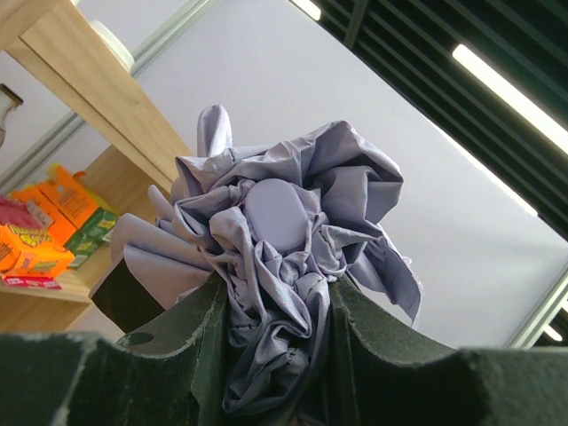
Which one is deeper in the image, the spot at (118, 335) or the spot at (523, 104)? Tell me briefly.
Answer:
Looks like the spot at (523, 104).
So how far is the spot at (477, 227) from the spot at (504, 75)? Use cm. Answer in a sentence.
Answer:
It comes to 171.1 centimetres.
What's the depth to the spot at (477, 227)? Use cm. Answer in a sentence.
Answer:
I'd estimate 84.1 centimetres.
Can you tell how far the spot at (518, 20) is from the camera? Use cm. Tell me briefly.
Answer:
Estimated at 181.8 centimetres.
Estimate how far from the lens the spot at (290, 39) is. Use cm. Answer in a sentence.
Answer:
It's 88.7 centimetres away.
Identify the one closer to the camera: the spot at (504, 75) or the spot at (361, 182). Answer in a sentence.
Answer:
The spot at (361, 182) is in front.
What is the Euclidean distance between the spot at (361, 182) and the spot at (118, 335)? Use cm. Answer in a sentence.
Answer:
The distance is about 76.0 centimetres.
